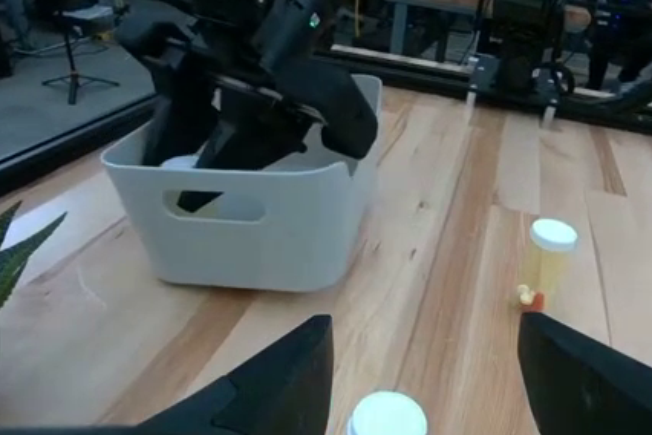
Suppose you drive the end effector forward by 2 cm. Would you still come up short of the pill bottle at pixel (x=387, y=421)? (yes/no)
yes
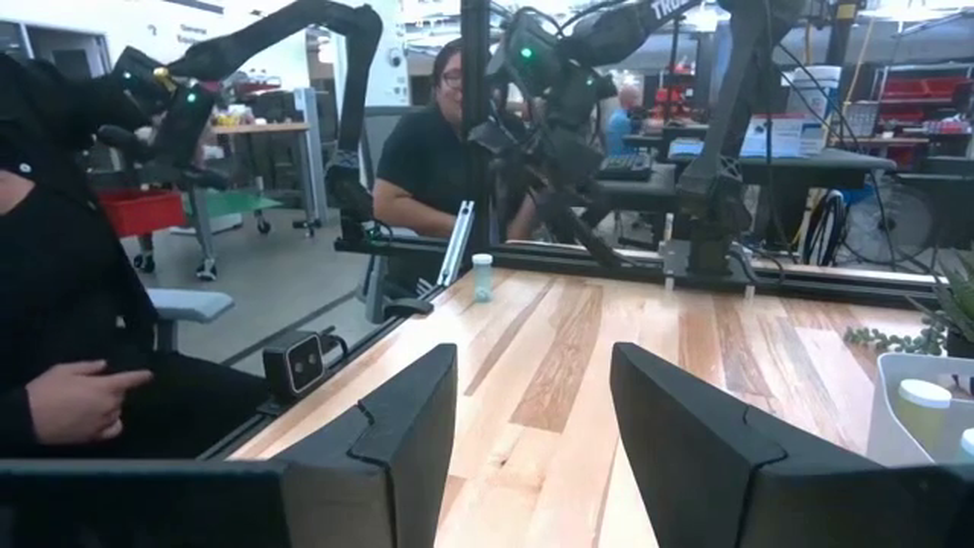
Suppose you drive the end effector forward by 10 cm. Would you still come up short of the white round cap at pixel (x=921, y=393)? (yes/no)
yes
